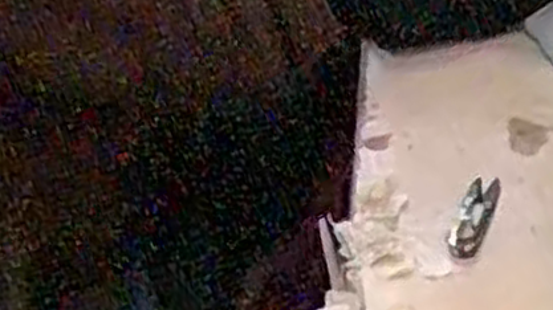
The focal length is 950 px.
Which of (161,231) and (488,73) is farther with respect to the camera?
(488,73)

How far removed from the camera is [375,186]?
68.8 cm

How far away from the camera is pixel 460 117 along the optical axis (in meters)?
0.790

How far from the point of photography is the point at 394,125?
0.790 meters

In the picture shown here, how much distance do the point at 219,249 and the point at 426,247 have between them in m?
0.196

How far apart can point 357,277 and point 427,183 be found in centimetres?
12.7

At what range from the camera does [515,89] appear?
81.4cm

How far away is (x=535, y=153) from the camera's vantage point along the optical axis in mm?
733

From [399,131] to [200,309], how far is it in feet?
0.720

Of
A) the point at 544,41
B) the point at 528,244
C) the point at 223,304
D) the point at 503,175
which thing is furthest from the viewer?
the point at 544,41

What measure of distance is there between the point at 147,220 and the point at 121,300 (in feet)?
0.283

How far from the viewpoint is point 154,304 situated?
775 mm

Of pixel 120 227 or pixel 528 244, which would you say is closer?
pixel 528 244

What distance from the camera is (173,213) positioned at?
28.21 inches

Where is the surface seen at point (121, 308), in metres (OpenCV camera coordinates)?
(-0.124, 0.122, 0.770)

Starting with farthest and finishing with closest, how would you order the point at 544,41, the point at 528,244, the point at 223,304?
the point at 544,41 → the point at 223,304 → the point at 528,244

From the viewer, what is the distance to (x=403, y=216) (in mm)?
661

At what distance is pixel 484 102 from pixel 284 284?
0.749 ft

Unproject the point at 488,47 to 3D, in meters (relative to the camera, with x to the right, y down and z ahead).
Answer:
(0.207, -0.105, 0.917)

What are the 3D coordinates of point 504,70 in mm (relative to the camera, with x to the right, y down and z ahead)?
(207, -76, 852)

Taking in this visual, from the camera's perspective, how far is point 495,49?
908mm

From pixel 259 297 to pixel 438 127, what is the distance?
205 millimetres

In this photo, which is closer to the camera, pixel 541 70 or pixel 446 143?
pixel 446 143
